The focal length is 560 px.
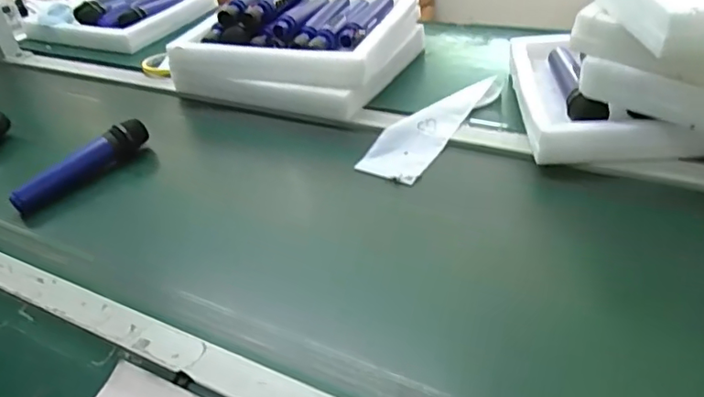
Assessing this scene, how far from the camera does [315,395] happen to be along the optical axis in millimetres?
480

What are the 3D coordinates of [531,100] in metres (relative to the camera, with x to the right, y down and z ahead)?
(0.239, -0.130, 0.746)

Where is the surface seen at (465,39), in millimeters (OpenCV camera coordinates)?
(211, -294, 1040)

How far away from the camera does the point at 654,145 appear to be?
0.65 m

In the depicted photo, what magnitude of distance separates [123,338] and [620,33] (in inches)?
24.77

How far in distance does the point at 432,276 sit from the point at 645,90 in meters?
0.34

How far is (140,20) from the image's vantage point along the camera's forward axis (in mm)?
1198

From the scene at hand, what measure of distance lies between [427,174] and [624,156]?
0.23 metres

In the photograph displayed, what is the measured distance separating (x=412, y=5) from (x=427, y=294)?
1.708ft

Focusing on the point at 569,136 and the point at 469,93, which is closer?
the point at 569,136

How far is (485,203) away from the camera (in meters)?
0.73

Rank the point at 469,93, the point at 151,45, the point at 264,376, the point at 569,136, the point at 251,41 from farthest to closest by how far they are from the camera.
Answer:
1. the point at 151,45
2. the point at 251,41
3. the point at 469,93
4. the point at 569,136
5. the point at 264,376

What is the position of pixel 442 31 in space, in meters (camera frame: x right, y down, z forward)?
(0.173, -0.317, 1.066)

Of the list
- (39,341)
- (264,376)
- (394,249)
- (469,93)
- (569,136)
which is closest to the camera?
(264,376)

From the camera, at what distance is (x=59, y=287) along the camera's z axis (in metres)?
0.63

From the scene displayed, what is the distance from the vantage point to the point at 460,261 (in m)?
0.75

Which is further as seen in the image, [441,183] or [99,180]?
[99,180]

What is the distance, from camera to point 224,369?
513 mm

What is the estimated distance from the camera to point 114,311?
1.928ft

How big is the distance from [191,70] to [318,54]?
23.9 centimetres

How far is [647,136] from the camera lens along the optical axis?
2.122ft

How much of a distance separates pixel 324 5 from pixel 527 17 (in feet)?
5.83

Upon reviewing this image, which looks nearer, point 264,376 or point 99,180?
point 264,376
